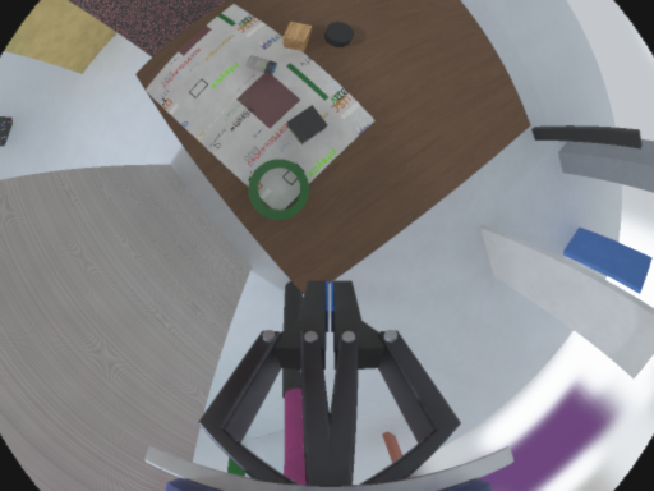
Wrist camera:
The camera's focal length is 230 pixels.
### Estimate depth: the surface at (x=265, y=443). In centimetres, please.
Close to 152.4 centimetres.

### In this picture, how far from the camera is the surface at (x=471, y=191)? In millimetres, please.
Roughly 1148 millimetres from the viewpoint.

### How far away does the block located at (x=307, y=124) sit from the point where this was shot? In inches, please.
Roughly 13.6 inches from the viewpoint.

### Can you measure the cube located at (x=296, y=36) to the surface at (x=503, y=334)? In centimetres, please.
Roughly 246.5 centimetres in a straight line.

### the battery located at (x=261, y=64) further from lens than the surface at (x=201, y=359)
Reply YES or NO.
NO

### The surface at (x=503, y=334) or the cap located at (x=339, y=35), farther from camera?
The surface at (x=503, y=334) is more distant.

